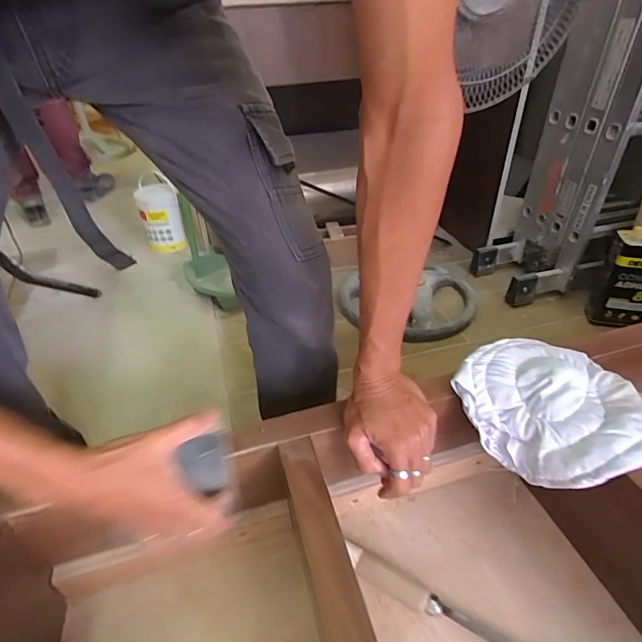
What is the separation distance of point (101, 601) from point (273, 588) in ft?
0.633

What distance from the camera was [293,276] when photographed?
457 millimetres

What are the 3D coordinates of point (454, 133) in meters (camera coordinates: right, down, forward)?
(0.093, -0.132, 0.298)

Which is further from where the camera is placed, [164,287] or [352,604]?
[164,287]

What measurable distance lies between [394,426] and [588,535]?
0.257m

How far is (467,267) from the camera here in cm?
150.2

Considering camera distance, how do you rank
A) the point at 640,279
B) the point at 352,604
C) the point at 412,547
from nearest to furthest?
the point at 352,604 < the point at 412,547 < the point at 640,279

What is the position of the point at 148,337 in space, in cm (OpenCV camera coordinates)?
(-51.8, 5.2, 124.1)

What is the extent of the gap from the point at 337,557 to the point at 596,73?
1.305 metres

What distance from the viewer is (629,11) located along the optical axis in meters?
0.976

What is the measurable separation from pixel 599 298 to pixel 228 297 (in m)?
1.105

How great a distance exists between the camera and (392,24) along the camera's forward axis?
235 millimetres

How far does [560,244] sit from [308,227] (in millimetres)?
1141

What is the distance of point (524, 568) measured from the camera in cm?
45.7

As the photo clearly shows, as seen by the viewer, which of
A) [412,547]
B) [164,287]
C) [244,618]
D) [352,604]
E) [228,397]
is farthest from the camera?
[164,287]

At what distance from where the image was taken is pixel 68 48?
364 millimetres

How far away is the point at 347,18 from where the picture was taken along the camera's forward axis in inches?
36.02

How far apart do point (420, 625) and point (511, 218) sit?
142.1 centimetres

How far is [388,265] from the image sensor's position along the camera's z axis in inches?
14.21

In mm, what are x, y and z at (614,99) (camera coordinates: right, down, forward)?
(729, -547, 1057)

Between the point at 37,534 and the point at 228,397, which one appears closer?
the point at 37,534

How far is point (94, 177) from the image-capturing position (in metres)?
2.167

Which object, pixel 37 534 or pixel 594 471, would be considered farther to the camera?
pixel 37 534
